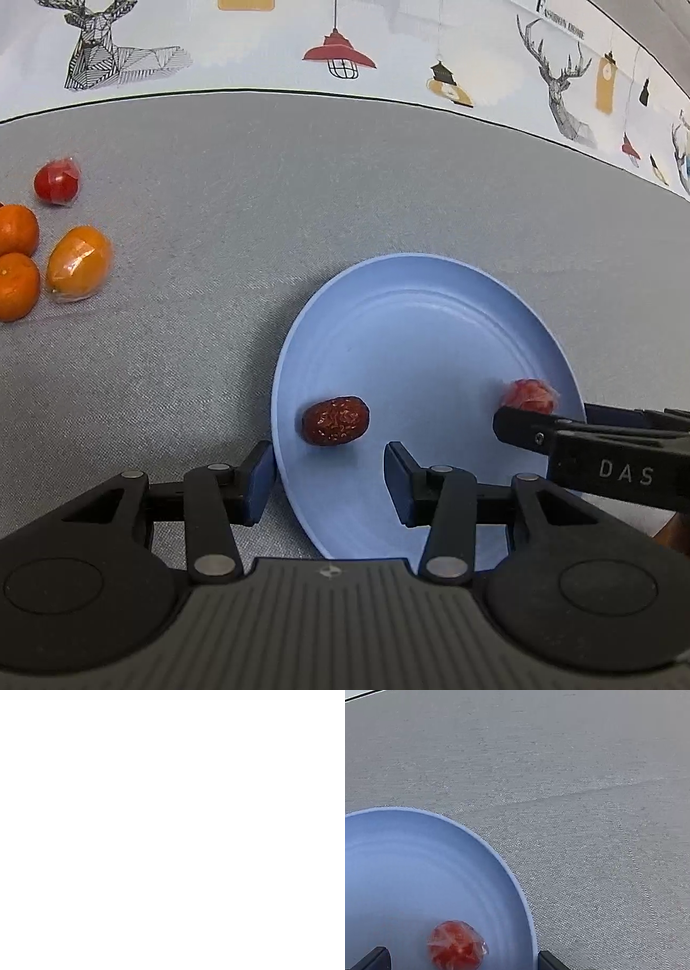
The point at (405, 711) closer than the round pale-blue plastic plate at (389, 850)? no
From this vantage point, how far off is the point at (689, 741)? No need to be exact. approx. 29 centimetres
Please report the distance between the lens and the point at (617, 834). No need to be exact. approx. 22 centimetres
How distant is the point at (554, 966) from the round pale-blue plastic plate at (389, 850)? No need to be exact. approx. 12 centimetres
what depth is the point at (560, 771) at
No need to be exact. approx. 26 centimetres
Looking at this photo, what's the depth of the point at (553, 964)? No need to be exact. approx. 12 centimetres
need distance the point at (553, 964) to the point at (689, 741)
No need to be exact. approx. 28 centimetres
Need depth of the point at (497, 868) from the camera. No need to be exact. approx. 17 centimetres
